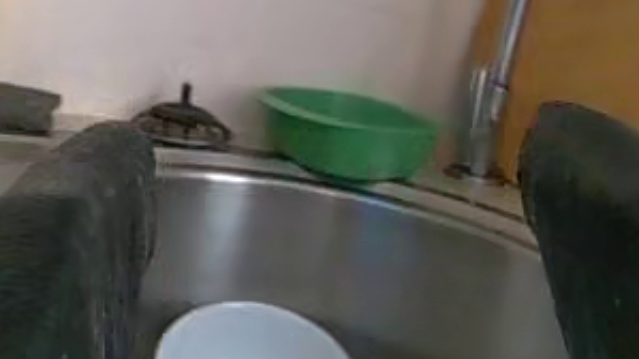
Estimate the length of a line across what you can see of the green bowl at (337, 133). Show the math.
Actual size ≈ 12.2 cm
Edge pixels: (268, 116), (428, 156)
Size in pixels = sqrt((428 - 268)^2 + (156 - 116)^2) = 165 px
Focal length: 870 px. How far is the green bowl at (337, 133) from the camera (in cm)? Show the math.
Depth = focal length * actual size / size in pixels = 870 * 12.2 / 165 = 64.3 cm
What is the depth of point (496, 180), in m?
0.695
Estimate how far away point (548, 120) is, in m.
0.101
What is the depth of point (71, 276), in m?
0.065
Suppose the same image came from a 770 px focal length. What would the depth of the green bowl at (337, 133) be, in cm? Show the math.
Depth = focal length * actual size / size in pixels = 770 * 12.2 / 165 = 56.9 cm
